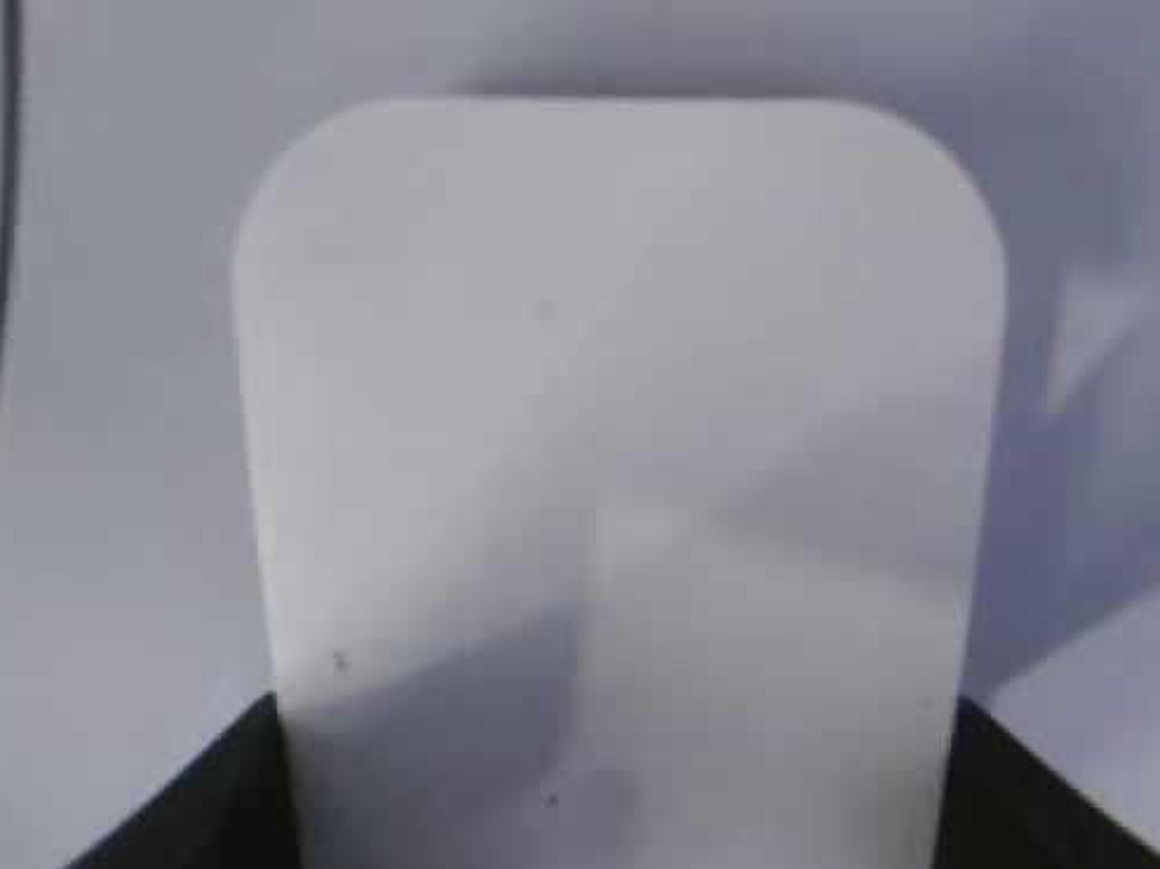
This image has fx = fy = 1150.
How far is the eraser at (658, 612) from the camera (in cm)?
10.2
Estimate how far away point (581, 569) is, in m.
0.100
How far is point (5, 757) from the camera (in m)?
0.165
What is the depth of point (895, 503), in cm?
10.0
